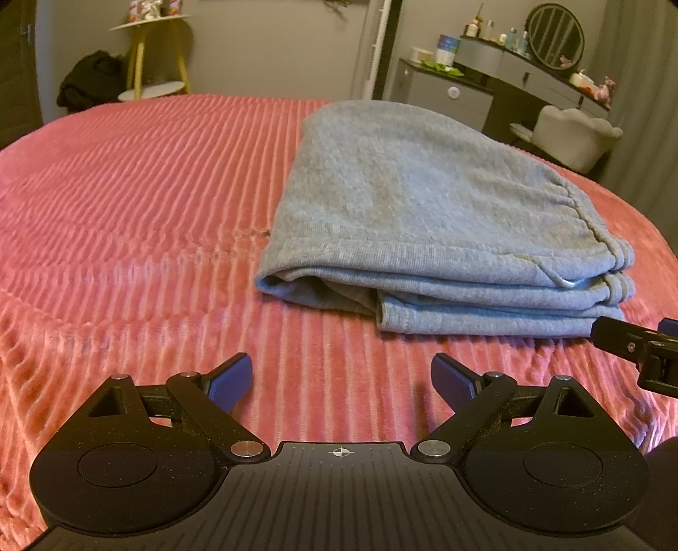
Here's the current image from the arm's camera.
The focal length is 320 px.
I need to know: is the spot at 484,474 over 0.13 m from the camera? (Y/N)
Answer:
N
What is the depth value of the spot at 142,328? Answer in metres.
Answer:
0.165
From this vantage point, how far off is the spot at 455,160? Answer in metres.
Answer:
0.290
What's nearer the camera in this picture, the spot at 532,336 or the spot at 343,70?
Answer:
spot at 532,336
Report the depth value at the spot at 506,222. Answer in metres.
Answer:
0.248
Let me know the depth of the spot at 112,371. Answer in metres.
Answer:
0.141
